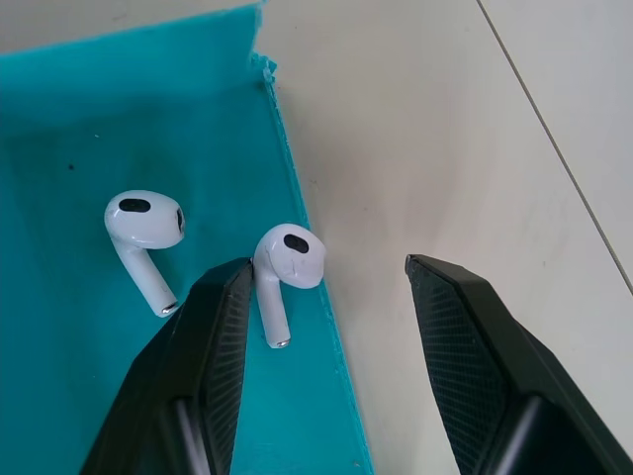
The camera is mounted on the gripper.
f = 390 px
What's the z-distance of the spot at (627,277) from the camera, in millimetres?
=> 151 millimetres
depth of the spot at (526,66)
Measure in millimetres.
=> 153 millimetres
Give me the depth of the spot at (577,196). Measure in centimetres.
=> 15.0 centimetres
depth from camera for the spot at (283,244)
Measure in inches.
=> 3.9 inches
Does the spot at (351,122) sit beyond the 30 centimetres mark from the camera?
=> no
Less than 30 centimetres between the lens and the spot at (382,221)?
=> yes
